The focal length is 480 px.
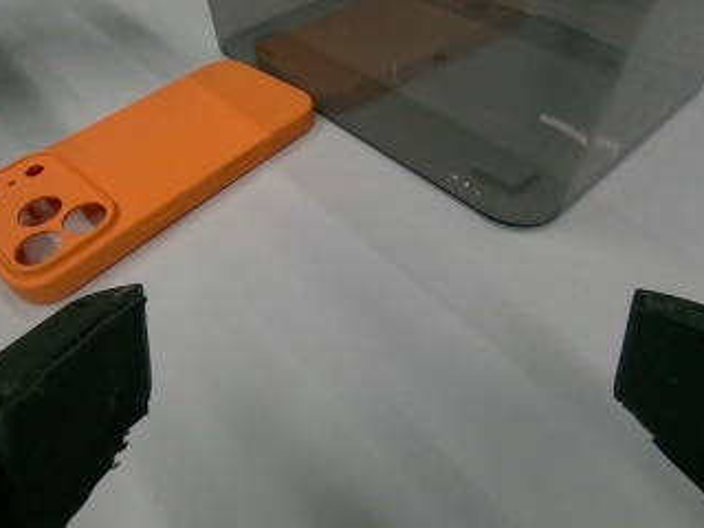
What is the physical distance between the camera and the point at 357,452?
0.446 ft

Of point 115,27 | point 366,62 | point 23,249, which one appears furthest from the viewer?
point 115,27

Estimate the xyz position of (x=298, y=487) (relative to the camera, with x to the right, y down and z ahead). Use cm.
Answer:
(-1.5, 6.1, 13.0)

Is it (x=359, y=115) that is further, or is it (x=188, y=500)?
(x=359, y=115)

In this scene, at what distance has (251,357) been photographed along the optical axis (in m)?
0.155

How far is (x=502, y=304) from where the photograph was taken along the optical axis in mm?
167

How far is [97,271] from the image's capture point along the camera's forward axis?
0.576 ft

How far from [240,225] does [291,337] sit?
58 millimetres

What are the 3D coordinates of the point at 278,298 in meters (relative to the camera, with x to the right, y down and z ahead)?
(-0.026, 0.012, 0.170)

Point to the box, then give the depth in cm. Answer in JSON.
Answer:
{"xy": [493, 91], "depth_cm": 15.8}

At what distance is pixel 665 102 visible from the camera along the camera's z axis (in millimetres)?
209

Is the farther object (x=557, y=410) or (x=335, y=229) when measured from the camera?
(x=335, y=229)

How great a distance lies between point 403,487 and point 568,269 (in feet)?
0.323

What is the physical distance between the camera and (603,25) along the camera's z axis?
132 millimetres

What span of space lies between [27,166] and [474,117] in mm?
183

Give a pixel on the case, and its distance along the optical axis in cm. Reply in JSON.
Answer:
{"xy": [141, 166], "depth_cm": 20.0}

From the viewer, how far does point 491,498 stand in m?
0.128

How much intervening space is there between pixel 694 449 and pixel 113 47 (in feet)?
1.122

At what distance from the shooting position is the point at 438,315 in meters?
0.164
